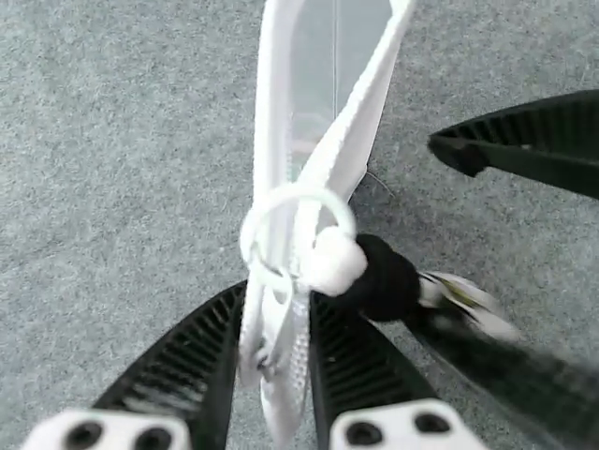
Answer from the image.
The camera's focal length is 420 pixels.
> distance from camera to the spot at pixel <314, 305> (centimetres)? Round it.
The spot at pixel <314, 305> sits about 11 centimetres away.
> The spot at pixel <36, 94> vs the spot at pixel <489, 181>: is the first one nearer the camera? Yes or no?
No
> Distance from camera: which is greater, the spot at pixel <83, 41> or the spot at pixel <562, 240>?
The farther one is the spot at pixel <83, 41>.
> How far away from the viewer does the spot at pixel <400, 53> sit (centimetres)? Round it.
About 34 centimetres.
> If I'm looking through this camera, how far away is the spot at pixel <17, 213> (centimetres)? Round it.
Depth: 33 centimetres.
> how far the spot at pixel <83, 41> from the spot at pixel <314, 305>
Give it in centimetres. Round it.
Somewhere around 36 centimetres.
